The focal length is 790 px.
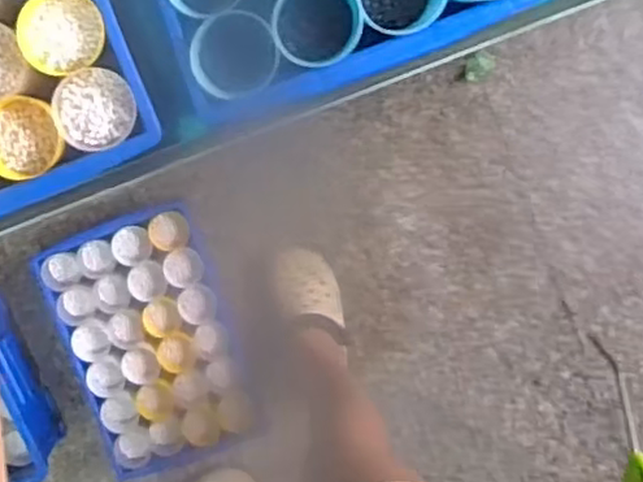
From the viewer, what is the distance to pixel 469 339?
4.397ft

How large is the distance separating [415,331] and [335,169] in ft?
0.965

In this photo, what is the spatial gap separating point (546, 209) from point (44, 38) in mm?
936

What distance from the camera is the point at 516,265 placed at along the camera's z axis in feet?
4.317

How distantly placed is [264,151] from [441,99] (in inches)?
11.35

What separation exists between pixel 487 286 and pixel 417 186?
19.4cm

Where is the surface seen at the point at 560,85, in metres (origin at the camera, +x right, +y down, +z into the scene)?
(0.359, -0.241, 1.293)

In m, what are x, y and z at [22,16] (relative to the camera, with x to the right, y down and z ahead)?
(-0.225, -0.170, 0.563)

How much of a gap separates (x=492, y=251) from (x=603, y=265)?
178mm

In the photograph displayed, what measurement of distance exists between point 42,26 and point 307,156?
742mm

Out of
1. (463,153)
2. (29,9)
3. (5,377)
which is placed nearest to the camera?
(29,9)

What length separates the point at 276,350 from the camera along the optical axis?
1.379 meters

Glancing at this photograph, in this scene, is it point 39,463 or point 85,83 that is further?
point 39,463

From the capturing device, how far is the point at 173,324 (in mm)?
1242

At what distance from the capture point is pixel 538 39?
4.196 ft

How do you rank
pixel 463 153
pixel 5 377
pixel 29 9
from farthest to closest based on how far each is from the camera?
1. pixel 463 153
2. pixel 5 377
3. pixel 29 9

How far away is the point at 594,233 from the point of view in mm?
1342

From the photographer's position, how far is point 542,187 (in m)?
1.316

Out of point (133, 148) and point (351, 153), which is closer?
point (133, 148)

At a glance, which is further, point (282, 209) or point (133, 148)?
point (282, 209)

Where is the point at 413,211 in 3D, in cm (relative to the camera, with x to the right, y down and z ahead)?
(14.2, -4.9, 131.1)

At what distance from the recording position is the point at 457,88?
1.287 metres

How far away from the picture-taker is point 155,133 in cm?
58.8
